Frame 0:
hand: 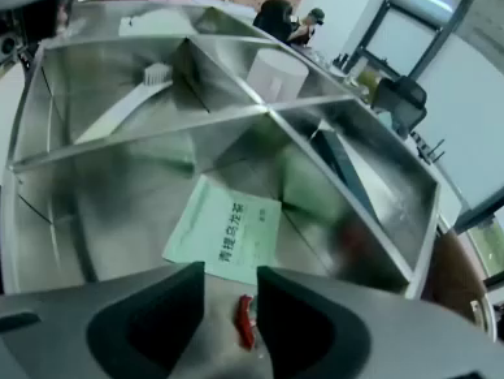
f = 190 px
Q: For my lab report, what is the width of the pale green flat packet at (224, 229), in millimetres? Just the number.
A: 89
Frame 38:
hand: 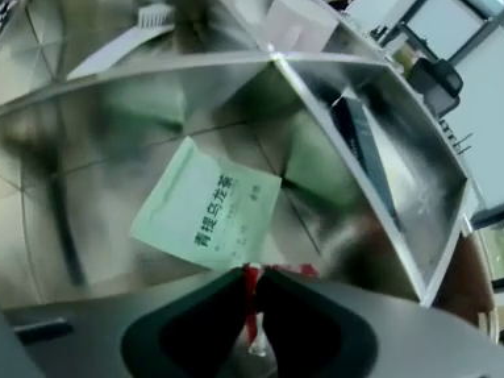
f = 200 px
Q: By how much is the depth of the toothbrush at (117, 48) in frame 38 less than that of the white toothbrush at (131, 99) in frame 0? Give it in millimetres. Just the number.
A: 61
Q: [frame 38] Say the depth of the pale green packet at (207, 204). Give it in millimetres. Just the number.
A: 140
